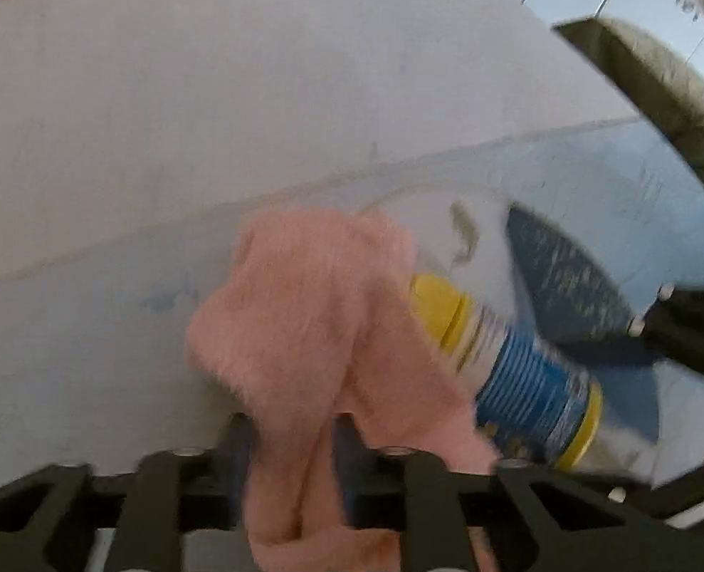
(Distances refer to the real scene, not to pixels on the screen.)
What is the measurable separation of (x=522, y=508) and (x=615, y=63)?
87.3cm

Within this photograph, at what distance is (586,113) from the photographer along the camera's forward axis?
51.9cm

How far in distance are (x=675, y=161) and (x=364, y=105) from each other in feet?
1.371

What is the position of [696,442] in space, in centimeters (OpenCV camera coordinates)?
(25.5, 11.0, 31.7)

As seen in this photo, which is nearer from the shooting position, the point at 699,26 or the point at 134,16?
the point at 134,16

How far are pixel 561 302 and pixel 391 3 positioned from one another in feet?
1.229

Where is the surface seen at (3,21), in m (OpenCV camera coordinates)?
(-0.284, -0.228, 0.335)

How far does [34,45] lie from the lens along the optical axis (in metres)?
0.327

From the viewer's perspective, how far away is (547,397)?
0.711 ft

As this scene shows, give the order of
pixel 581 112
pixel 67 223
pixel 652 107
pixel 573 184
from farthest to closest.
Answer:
1. pixel 652 107
2. pixel 581 112
3. pixel 573 184
4. pixel 67 223

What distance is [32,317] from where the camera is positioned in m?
0.222

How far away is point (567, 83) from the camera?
1.792 feet

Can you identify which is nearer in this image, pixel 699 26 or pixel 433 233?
pixel 433 233

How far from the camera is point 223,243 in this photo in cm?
28.0

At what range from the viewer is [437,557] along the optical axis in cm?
6.5

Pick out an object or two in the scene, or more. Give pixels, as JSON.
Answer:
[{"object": "fluffy pink cloth", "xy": [305, 314]}]

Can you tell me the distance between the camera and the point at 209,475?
3.80 inches

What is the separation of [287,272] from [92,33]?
338 mm
